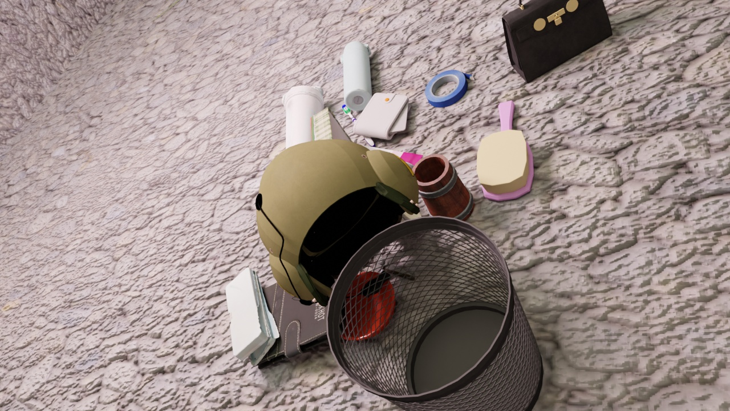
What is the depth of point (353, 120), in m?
1.169
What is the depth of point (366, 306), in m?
0.845
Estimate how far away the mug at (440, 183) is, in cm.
89.5
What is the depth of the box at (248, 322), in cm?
94.3
